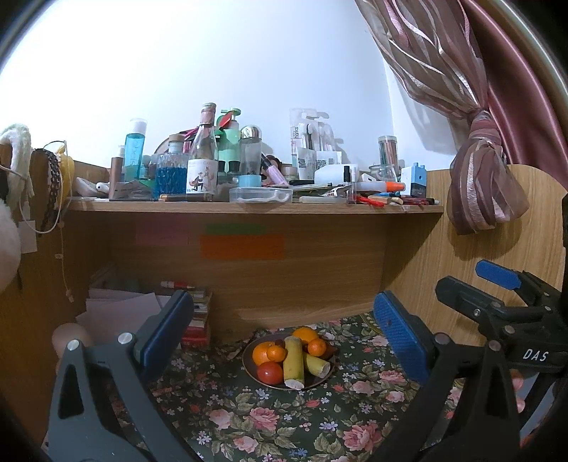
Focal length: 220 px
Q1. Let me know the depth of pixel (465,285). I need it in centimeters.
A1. 9.7 cm

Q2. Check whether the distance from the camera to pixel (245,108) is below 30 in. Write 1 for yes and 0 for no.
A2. 1

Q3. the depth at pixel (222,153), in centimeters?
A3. 41.8 cm

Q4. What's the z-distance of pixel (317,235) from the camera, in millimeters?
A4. 558 mm

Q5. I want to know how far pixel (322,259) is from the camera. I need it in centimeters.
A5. 57.0 cm

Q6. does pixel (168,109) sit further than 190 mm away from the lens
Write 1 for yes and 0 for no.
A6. 1

